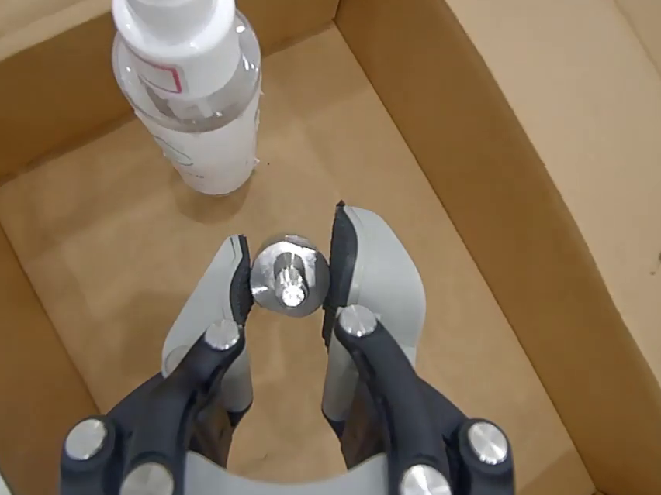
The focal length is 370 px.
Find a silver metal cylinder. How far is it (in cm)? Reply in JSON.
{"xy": [293, 287], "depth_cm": 11.0}
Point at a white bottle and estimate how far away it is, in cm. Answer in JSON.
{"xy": [186, 55], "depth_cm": 8.1}
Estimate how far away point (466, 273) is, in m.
0.203
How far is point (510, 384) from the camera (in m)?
0.200
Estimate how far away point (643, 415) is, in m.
0.151
